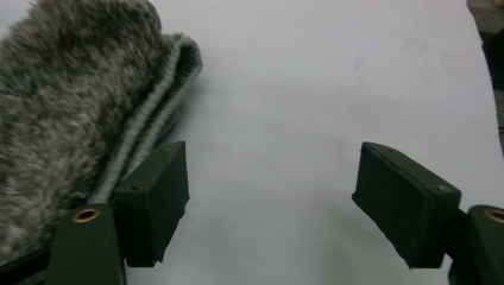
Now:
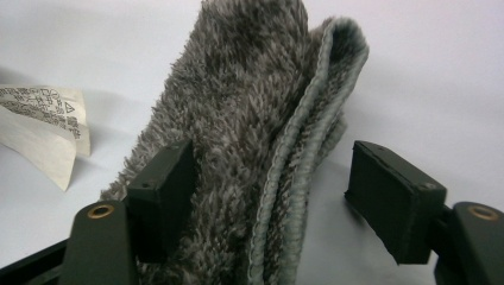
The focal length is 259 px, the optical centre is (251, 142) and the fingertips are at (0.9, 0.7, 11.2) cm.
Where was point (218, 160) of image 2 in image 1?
[74, 132]
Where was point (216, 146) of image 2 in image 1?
[73, 120]
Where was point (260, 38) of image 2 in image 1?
[120, 35]
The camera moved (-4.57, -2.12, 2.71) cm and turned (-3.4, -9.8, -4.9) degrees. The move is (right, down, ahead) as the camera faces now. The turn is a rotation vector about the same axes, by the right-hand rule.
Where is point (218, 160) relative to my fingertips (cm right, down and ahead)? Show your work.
In image 1: (74, 132)
Lens distortion: small
Corrected for the turn = (74, 132) rotated by (3.4, 9.8, 4.9) degrees = (134, 106)
Disparity in x = 134 - 218 = -84 px
Pixels from centre = 134 - 251 = -117 px
Depth = (focal length * move right - pixels from centre * move ahead) / disparity = (259 * (-4.57) - (-117) * 2.71) / (-84) = (-1183.63 - (-317.07)) / (-84) = -866.56 / (-84) = 10.3 cm
Right of the camera = (x - centre x) * depth / focal length = (218 - 251) * 10.3 / 259 = -1.3 cm
Down from the camera = (y - centre y) * depth / focal length = (160 - 142) * 10.3 / 259 = 0.7 cm
Offset = (right, down, depth) - fingertips = (-1.3, 0.7, 10.3) - (0.9, 0.7, 11.2) = (-2.2, 0.0, -0.9) cm
Is that point where the fingertips would close? maybe
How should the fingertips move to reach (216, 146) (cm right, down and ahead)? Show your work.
In image 1: (73, 120)
Lens distortion: small
Corrected for the turn = (73, 120) rotated by (3.4, 9.8, 4.9) degrees = (134, 95)
Disparity in x = 134 - 216 = -82 px
Pixels from centre = 134 - 251 = -117 px
Depth = (focal length * move right - pixels from centre * move ahead) / disparity = (259 * (-4.57) - (-117) * 2.71) / (-82) = (-1183.63 - (-317.07)) / (-82) = -866.56 / (-82) = 10.6 cm
Right of the camera = (x - centre x) * depth / focal length = (216 - 251) * 10.6 / 259 = -1.4 cm
Down from the camera = (y - centre y) * depth / focal length = (146 - 142) * 10.6 / 259 = 0.2 cm
Offset = (right, down, depth) - fingertips = (-1.4, 0.2, 10.6) - (0.9, 0.7, 11.2) = (-2.3, -0.5, -0.6) cm
Is that point where the fingertips would close? maybe
